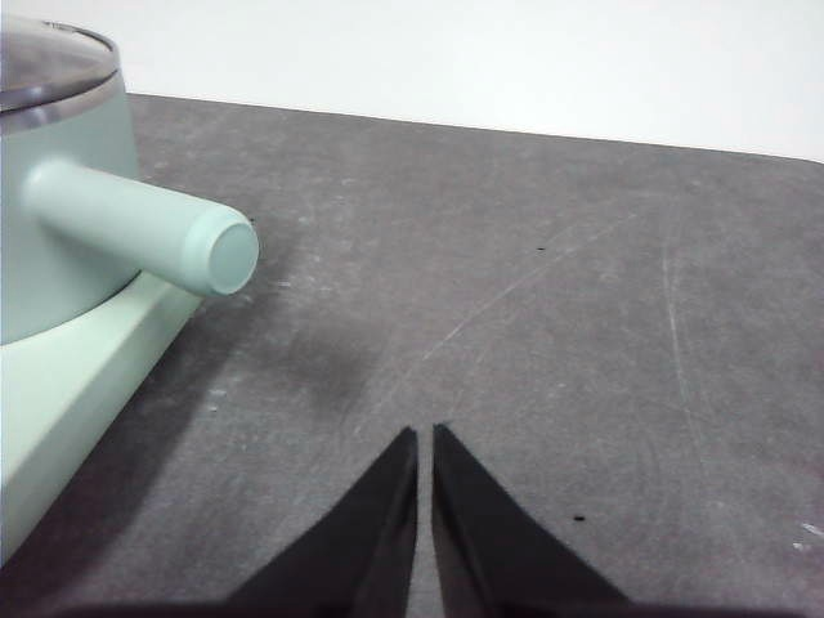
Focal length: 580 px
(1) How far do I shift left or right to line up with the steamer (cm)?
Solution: 13.1 to the left
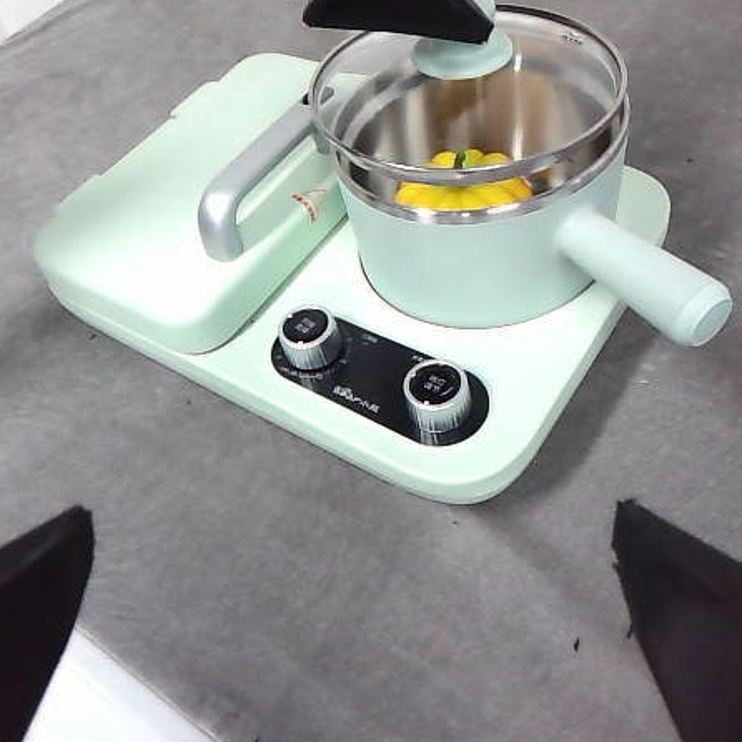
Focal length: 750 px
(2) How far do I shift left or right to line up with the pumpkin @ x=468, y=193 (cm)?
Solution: 5.5 to the right
